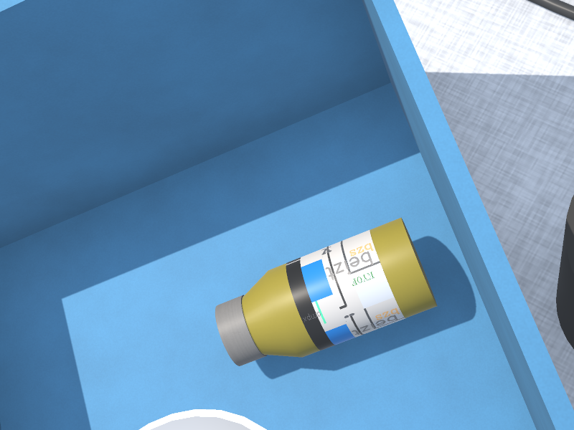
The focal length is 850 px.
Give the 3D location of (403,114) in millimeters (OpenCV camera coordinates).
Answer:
(58, -50, 428)

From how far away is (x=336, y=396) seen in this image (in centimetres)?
39.6

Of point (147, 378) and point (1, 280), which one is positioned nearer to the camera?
point (147, 378)

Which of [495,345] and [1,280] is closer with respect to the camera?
[495,345]

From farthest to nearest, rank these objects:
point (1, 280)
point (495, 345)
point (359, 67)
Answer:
point (1, 280)
point (359, 67)
point (495, 345)

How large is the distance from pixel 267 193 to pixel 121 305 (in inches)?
3.72

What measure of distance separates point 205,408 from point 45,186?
0.439 ft

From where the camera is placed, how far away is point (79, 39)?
1.067 feet

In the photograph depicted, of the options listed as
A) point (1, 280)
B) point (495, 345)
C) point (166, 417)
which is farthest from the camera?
point (1, 280)

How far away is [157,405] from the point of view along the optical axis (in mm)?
418

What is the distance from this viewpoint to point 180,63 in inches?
14.21

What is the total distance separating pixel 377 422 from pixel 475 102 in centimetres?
16.2

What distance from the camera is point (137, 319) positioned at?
0.434 metres

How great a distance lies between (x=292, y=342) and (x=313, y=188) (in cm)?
8.9

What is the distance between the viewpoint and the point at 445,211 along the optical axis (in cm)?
40.6

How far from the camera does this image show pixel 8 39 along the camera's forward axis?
31.3cm

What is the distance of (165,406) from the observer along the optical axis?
0.417m

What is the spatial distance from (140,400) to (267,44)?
18.4cm

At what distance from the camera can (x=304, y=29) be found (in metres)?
0.367

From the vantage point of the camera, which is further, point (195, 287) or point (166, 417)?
point (195, 287)

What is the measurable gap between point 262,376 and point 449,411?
0.291ft

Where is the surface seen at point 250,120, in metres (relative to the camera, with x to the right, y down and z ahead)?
(-0.018, -0.047, 0.424)

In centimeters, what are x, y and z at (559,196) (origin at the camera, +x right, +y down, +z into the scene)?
(12.7, -0.9, 39.8)
